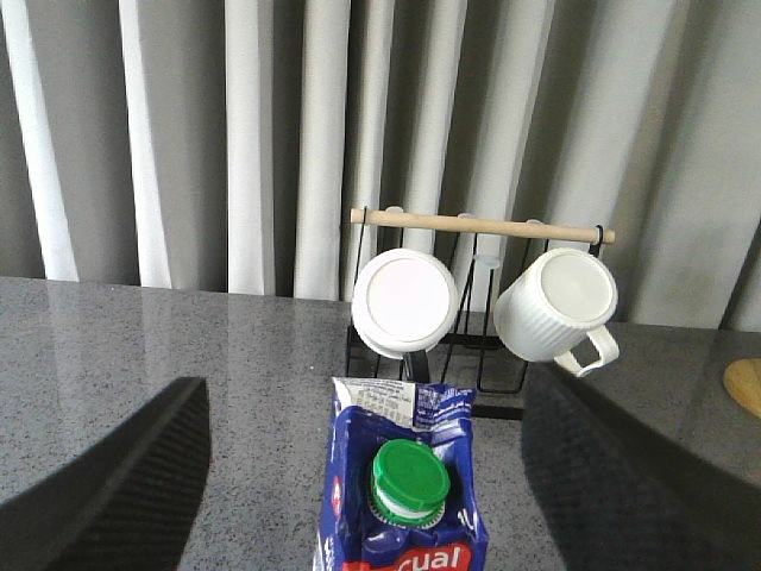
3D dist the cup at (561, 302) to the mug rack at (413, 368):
13 centimetres
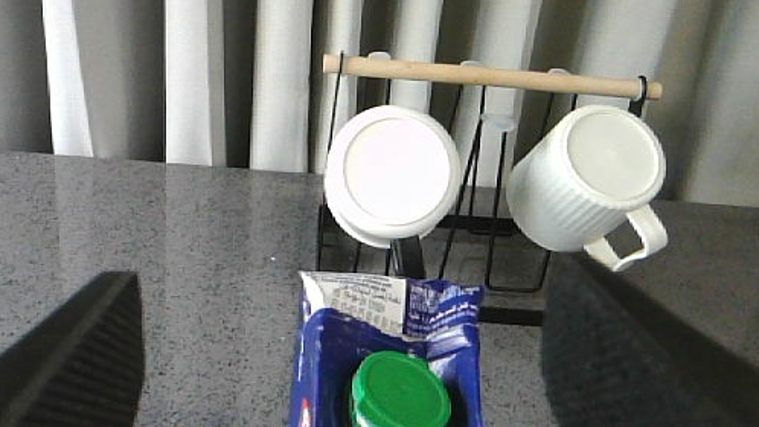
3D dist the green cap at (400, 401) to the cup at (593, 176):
30 centimetres
